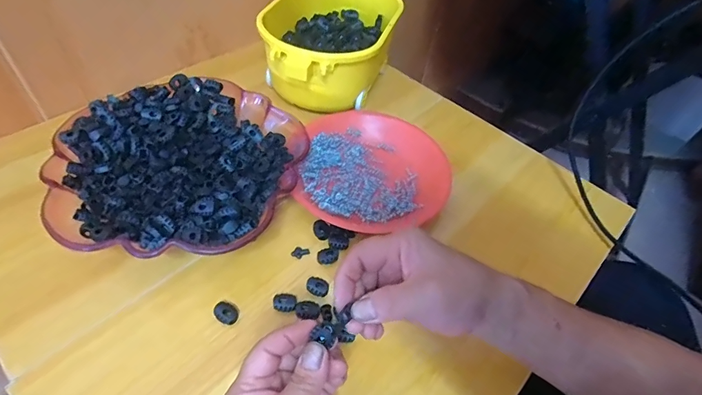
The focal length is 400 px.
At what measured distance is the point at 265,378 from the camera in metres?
0.270

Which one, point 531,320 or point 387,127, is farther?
point 387,127

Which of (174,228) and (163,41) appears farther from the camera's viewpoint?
(163,41)

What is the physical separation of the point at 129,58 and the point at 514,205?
54.2 centimetres

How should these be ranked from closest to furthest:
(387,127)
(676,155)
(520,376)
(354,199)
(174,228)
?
(520,376) → (174,228) → (354,199) → (387,127) → (676,155)

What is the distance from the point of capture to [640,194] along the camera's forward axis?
4.405ft

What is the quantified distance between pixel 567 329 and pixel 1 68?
618 mm

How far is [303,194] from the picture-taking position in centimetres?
43.6

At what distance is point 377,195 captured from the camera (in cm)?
47.0

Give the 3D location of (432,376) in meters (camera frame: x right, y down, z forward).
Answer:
(0.071, 0.155, 0.349)

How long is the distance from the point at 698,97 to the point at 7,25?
4.790 ft

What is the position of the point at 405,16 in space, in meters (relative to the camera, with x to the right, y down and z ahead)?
(0.147, -0.483, 1.079)

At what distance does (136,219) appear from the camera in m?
0.381

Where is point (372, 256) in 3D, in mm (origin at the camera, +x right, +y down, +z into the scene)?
(15, 41, 283)

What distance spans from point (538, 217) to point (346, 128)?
0.878ft

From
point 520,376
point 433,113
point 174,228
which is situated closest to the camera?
point 520,376

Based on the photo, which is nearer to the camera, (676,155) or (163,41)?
(163,41)

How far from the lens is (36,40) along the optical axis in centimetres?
46.5

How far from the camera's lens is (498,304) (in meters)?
0.278

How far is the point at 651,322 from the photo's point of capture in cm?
42.9

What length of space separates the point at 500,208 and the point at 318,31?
351mm

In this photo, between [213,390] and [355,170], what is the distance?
278mm

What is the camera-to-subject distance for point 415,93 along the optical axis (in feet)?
2.134
